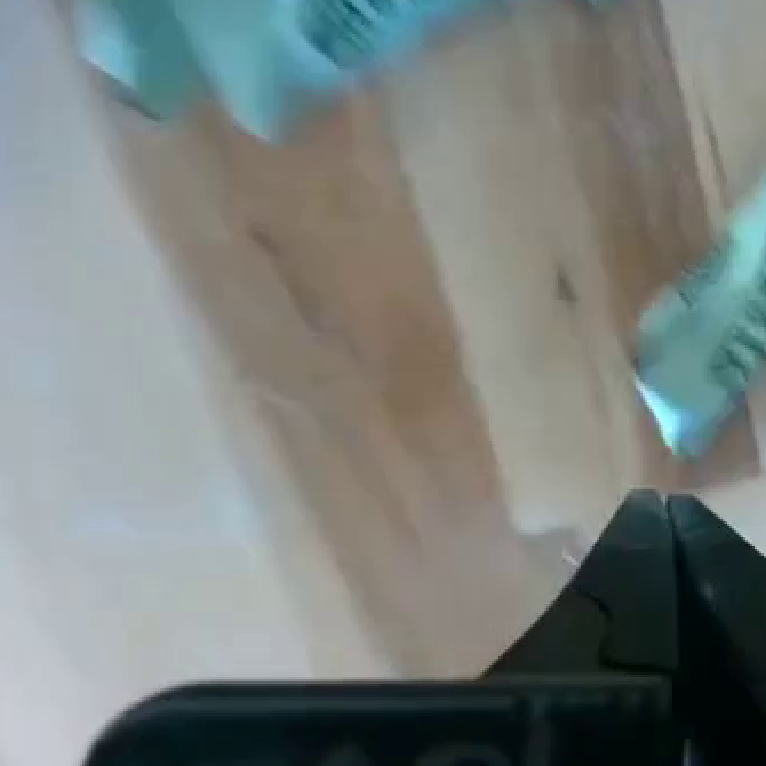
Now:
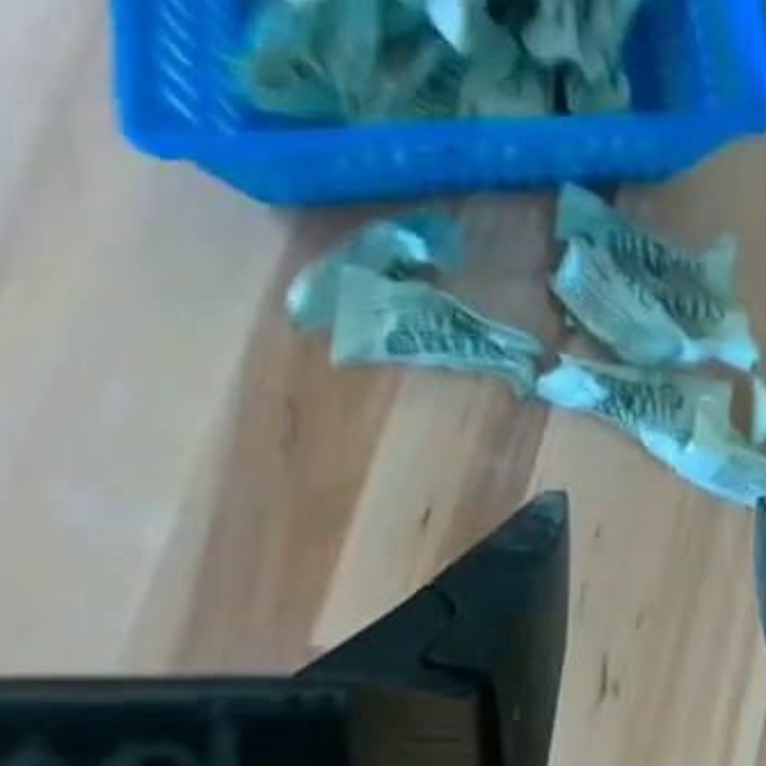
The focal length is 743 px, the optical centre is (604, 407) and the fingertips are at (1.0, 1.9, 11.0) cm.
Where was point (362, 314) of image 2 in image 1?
[236, 10]
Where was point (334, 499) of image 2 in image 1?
[421, 346]
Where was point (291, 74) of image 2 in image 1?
out of view
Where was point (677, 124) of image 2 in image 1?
out of view
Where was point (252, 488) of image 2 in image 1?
[306, 395]
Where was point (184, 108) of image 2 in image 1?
out of view
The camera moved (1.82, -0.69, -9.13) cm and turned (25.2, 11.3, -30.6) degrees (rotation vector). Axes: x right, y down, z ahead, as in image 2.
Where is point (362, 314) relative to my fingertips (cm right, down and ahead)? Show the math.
Same point in image 1: (236, 10)
Lens distortion: small
With the camera's turn undone = (236, 10) rotated by (-25.2, -11.3, 30.6) degrees = (284, 189)
Parallax in y = 189 - 314 = -125 px
Pixels from centre = 189 - 407 = -218 px
Depth = (focal length · move down - pixels from centre · move ahead) / parallax = (743 · (-0.69) - (-218) · (-9.13)) / (-125) = (-512.67 - 1990.34) / (-125) = -2503.01 / (-125) = 20.0 cm
Right of the camera = (x - centre x) · depth / focal length = (362 - 604) · 20.0 / 743 = -6.5 cm
Down from the camera = (y - centre y) · depth / focal length = (314 - 407) · 20.0 / 743 = -2.5 cm
Offset = (right, down, depth) - fingertips = (-6.5, -2.5, 20.0) - (1.0, 1.9, 11.0) = (-7.5, -4.4, 9.0) cm
Between the fingers? no
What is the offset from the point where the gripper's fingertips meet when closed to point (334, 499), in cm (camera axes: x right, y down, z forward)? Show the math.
Same point in image 1: (421, 346)
Lens distortion: small
With the camera's turn undone = (421, 346) rotated by (-25.2, -11.3, 30.6) degrees = (224, 536)
Parallax in x = 224 - 334 = -110 px
Pixels from centre = 224 - 604 = -380 px
Depth = (focal length · move right - pixels from centre · move ahead) / parallax = (743 · 1.82 - (-380) · (-9.13)) / (-110) = (1352.26 - 3469.4) / (-110) = -2117.14 / (-110) = 19.2 cm
Right of the camera = (x - centre x) · depth / focal length = (334 - 604) · 19.2 / 743 = -7.0 cm
Down from the camera = (y - centre y) · depth / focal length = (499 - 407) · 19.2 / 743 = 2.4 cm
Offset = (right, down, depth) - fingertips = (-7.0, 2.4, 19.2) - (1.0, 1.9, 11.0) = (-8.0, 0.5, 8.2) cm
Between the fingers? no
